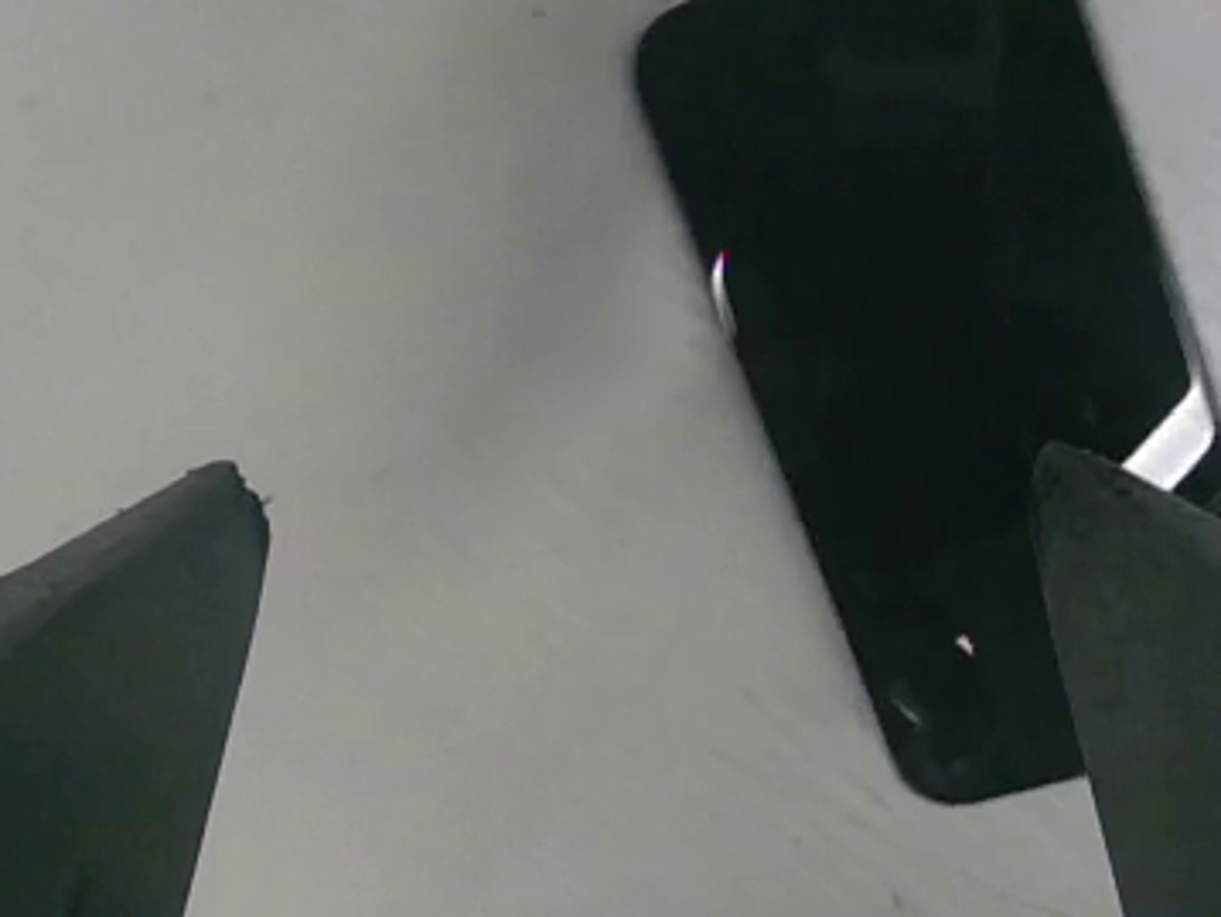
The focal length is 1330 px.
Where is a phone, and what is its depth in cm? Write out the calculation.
Pixel: (885, 131)
Endpoints: (761, 424), (1173, 279)
Size in the image = √((1173 - 761)² + (424 - 279)²) = 437 px
Actual size ≈ 6.9 cm
Distance from the camera = focal length × actual size / size in the image = 1330 × 6.9 / 437 = 21.0 cm
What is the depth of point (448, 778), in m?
0.259
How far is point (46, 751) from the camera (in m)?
0.096
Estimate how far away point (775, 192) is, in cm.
21.2
